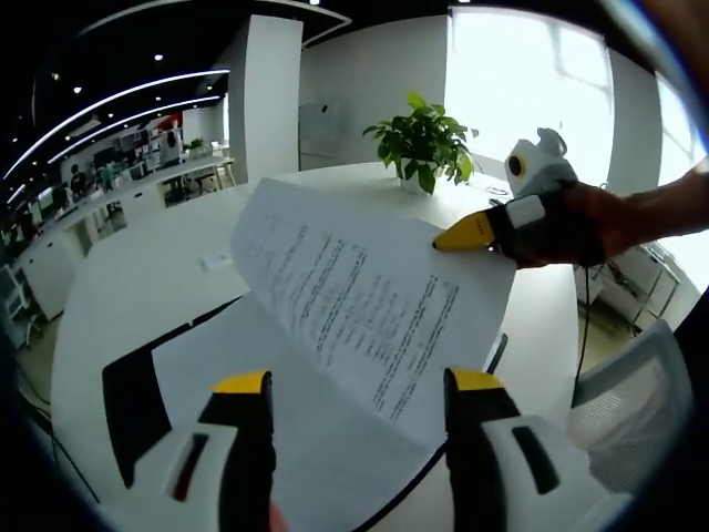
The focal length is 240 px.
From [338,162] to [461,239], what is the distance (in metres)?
3.239

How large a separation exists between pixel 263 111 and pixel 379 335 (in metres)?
2.862

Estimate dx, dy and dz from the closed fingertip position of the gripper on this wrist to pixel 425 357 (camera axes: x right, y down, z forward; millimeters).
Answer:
(50, 12, 51)

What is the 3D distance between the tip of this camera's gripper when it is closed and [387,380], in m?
0.073

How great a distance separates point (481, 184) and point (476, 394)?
1.375m

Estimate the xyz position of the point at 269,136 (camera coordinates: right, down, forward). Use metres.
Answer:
(-1.043, -1.540, 2.334)

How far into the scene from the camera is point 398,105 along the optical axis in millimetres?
2176

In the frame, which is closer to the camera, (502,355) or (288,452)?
(288,452)

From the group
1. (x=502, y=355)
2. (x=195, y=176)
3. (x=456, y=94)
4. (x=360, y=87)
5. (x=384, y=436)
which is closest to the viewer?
(x=384, y=436)

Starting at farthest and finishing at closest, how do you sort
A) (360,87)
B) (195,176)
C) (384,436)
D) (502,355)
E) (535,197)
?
(195,176) → (360,87) → (502,355) → (384,436) → (535,197)

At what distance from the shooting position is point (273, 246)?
0.253m

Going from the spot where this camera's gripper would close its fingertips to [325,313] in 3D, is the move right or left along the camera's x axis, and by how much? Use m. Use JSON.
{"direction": "left", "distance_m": 0.033}

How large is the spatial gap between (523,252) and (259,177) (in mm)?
2891

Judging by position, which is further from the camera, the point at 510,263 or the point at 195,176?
the point at 195,176

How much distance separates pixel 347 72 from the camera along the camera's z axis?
2.308 m

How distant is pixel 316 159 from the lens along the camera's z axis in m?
3.278

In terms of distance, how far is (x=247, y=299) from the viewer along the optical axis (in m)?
0.296

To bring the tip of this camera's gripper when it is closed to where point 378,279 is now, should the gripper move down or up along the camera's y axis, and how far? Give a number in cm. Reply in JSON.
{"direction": "up", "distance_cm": 4.7}

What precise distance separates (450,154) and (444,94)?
6.505 ft

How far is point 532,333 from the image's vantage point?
26.7cm

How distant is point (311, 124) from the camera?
9.661 feet

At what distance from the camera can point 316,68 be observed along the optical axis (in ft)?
8.268

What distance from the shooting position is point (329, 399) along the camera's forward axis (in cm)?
19.1

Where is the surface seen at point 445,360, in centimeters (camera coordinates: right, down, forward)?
(6.8, 7.3, 16.1)

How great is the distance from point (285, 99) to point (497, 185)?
2505 mm

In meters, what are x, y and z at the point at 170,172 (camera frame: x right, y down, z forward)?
(-2.004, -1.005, 1.744)
